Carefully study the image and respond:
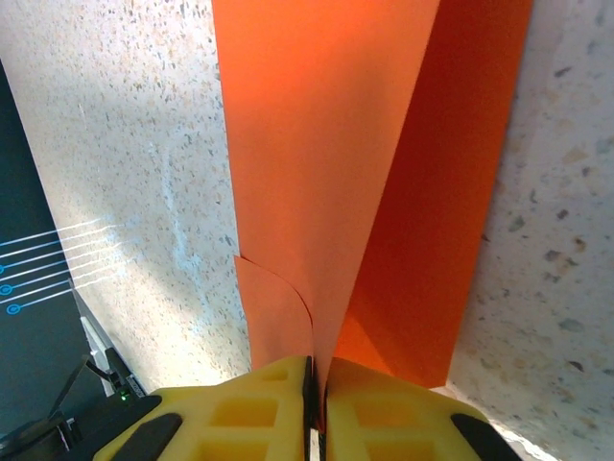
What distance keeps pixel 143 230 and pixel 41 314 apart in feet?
1.767

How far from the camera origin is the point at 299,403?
0.067 metres

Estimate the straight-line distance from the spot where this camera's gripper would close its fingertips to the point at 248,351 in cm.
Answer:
9.1

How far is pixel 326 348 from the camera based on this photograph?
84 mm

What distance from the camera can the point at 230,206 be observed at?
0.148 m

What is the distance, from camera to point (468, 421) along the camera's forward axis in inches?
2.37

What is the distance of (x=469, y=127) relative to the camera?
0.069 meters

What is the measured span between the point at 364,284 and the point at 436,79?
0.170ft

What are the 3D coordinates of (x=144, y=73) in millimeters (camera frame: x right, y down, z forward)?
(-75, -74, 171)

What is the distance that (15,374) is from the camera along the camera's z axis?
0.633 meters

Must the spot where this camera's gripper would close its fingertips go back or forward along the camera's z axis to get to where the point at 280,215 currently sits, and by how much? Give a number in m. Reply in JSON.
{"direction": "forward", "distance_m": 0.028}

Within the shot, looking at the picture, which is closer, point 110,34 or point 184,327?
point 110,34

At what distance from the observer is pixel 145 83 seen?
17.3cm

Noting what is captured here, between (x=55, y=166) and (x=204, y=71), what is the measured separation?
38.3cm

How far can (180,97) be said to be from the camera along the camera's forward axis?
0.152 metres

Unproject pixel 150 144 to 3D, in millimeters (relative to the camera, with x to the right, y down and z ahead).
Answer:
(-81, -46, 190)

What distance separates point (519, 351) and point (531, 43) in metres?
0.058

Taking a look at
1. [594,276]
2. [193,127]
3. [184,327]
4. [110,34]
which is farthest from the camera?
[184,327]

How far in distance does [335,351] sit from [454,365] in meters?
0.036

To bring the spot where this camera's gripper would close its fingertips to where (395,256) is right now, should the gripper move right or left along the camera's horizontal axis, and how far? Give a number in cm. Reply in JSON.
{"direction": "right", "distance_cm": 1.9}

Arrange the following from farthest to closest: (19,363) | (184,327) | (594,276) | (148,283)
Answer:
(19,363)
(148,283)
(184,327)
(594,276)

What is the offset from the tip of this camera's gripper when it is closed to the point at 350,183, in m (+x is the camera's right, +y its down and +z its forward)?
(0.009, -0.047, 0.001)

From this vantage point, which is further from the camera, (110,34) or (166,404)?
(110,34)

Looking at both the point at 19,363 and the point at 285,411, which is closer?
the point at 285,411

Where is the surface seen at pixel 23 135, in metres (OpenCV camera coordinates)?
(-0.411, -0.142, 0.536)

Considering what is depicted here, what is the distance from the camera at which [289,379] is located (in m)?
0.076

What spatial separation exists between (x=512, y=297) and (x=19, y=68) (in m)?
0.519
